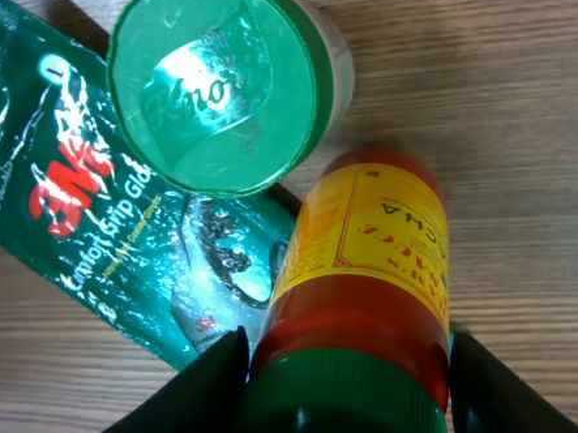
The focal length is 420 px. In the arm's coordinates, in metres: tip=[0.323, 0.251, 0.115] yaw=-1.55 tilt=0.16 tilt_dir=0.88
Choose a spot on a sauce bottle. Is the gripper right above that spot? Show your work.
Sauce bottle: pixel (365, 243)
Spot straight below the gripper: (381, 187)
Offset right in the picture ≈ 0.002 m
Offset up in the picture ≈ 0.021 m, ignoring height (the point only appears below the landing spot because of the viewpoint)
Picture right, in the arm's axes = (cos(yaw), sin(yaw)) = (cos(-1.55), sin(-1.55)) = (0.021, -1.000)
Picture up, in the arm's axes = (-sin(yaw), cos(yaw)) = (1.000, 0.021)
Move = offset right × picture right + offset up × picture up = 0.002 × (0.021, -1.000) + 0.021 × (1.000, 0.021) = (0.021, -0.002) m
Goal = tip + move = (0.323, 0.251) + (0.021, -0.002) = (0.344, 0.249) m
Length of the move = √(0.021² + (-0.002)²) = 0.021 m
Lined up (within 0.02 m)? 0.021 ≥ 0.02, so no
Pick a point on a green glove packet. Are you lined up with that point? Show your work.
Green glove packet: pixel (54, 211)
Spot straight below the gripper: (381, 187)
Offset right in the picture ≈ -0.177 m
Offset up in the picture ≈ -0.017 m
Picture right, in the arm's axes = (cos(yaw), sin(yaw)) = (cos(-1.55), sin(-1.55)) = (0.021, -1.000)
Picture up, in the arm's axes = (-sin(yaw), cos(yaw)) = (1.000, 0.021)
Move = offset right × picture right + offset up × picture up = -0.177 × (0.021, -1.000) + (-0.017) × (1.000, 0.021) = (-0.021, 0.177) m
Goal = tip + move = (0.323, 0.251) + (-0.021, 0.177) = (0.302, 0.428) m
Length of the move = √((-0.021)² + 0.177²) = 0.178 m
Lined up (within 0.02 m)? 0.178 ≥ 0.02, so no
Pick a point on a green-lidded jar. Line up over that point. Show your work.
Green-lidded jar: pixel (215, 82)
Spot straight below the gripper: (381, 187)
Offset right in the picture ≈ -0.045 m
Offset up in the picture ≈ 0.056 m
Picture right, in the arm's axes = (cos(yaw), sin(yaw)) = (cos(-1.55), sin(-1.55)) = (0.021, -1.000)
Picture up, in the arm's axes = (-sin(yaw), cos(yaw)) = (1.000, 0.021)
Move = offset right × picture right + offset up × picture up = -0.045 × (0.021, -1.000) + 0.056 × (1.000, 0.021) = (0.055, 0.046) m
Goal = tip + move = (0.323, 0.251) + (0.055, 0.046) = (0.378, 0.297) m
Length of the move = √(0.055² + 0.046²) = 0.072 m
Already lined up (within 0.02 m)? 0.072 ≥ 0.02, so no
